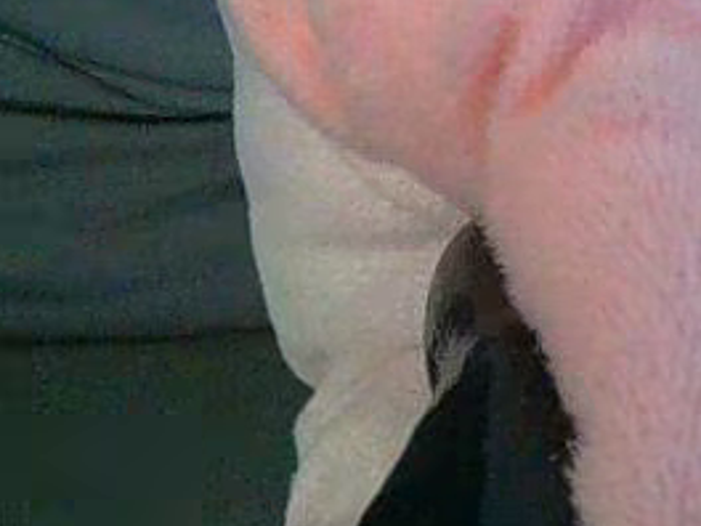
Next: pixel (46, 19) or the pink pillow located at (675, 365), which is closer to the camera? The pink pillow located at (675, 365).
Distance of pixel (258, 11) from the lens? 0.113 m.
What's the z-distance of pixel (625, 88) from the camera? 0.064 m.
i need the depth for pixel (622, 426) 0.059 m.
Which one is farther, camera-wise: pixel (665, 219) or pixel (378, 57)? Pixel (378, 57).
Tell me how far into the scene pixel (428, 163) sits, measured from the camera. 0.086 m.
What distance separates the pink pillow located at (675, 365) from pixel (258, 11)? 0.068 m.
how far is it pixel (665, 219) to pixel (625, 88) 0.009 m.
